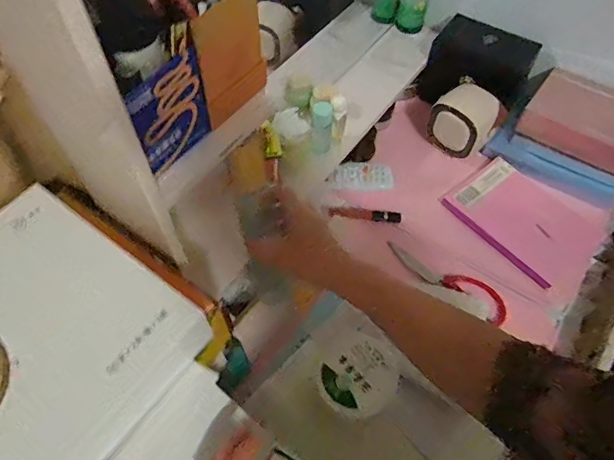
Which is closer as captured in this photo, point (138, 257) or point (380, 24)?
point (138, 257)

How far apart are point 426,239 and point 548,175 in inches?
9.48

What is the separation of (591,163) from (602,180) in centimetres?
3.3

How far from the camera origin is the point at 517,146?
768 millimetres

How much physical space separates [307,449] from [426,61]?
0.654 metres

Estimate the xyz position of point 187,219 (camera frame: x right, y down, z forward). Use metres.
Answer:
(-0.141, -0.013, 0.532)

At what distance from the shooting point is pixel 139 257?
0.356 metres

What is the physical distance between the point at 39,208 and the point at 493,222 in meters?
0.632

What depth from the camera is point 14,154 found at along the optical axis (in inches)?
14.80

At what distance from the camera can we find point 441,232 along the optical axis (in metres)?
0.701

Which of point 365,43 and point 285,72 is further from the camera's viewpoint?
point 365,43

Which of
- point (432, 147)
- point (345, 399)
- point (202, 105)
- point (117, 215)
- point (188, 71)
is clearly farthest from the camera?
point (432, 147)

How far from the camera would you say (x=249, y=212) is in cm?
49.3

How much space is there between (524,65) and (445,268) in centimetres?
37.4

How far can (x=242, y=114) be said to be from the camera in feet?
1.780

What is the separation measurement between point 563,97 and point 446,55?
0.655 feet

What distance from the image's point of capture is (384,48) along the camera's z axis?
827 millimetres

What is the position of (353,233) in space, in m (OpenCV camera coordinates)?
(0.069, 0.005, 0.687)

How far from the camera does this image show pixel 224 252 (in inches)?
21.48

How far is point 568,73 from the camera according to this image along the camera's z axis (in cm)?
74.8

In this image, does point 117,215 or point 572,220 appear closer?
point 117,215

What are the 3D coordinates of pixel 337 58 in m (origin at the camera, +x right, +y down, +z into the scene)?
(0.050, -0.284, 0.764)

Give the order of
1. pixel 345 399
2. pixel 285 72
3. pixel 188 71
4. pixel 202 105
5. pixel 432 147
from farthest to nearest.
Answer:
pixel 432 147, pixel 285 72, pixel 345 399, pixel 202 105, pixel 188 71
